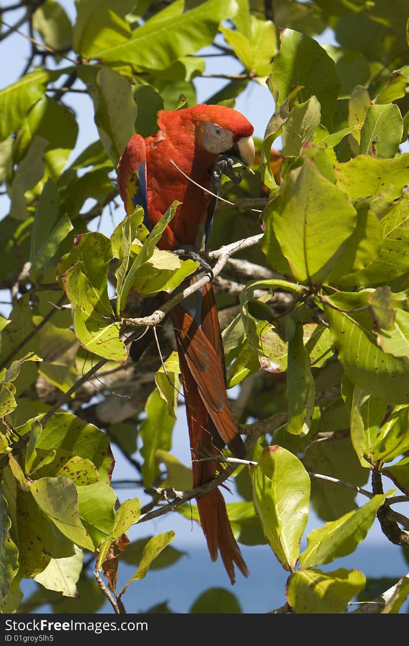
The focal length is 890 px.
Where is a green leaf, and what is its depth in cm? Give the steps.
Pixel: (92, 296)
Edges: (82, 236), (105, 357)
Span in pixels = √((105 − 82)² + (357 − 236)²) = 123 px
Physical span ≈ 20.0 cm
Depth = focal length × physical span ÷ span in pixels = 890 × 20.0 ÷ 123 = 144.7 cm
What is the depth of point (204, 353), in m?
1.869
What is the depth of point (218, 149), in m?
2.119
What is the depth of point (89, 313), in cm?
143.5
